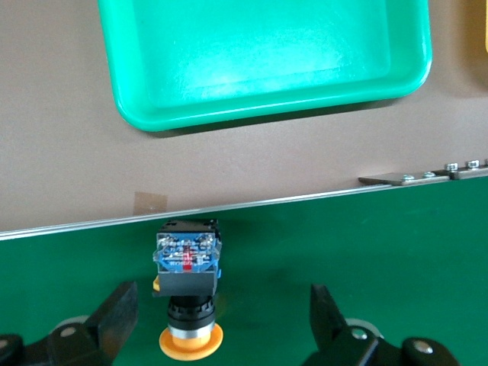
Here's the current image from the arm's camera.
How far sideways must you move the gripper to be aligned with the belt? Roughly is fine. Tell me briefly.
Roughly 92 millimeters to the right.
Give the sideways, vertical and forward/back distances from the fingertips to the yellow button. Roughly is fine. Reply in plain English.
19 millimeters to the left, 9 millimeters up and 12 millimeters back, gripper frame.
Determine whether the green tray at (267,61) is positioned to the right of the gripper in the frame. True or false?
True.
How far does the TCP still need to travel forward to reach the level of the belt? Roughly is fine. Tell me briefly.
About 33 millimeters along the axis.
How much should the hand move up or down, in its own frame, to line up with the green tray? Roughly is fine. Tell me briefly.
Roughly 154 millimeters up.
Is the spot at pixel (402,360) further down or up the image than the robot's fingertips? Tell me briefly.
The spot at pixel (402,360) is further down in the image.
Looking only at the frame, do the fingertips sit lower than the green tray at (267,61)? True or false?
True.
